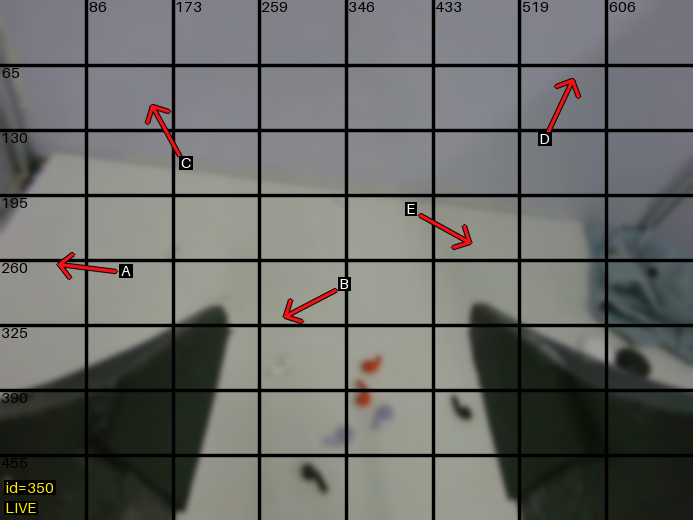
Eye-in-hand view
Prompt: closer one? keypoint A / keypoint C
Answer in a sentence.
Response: Of keypoint C and keypoint A, the one nearer the lens is keypoint A.

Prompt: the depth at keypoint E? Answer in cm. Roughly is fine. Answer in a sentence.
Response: From the viewpoint of this photo, keypoint E is 76 cm away.

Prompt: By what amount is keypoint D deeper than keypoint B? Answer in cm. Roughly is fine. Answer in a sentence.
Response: Subtracting the depth of keypoint B from that of keypoint D gives 15 cm.

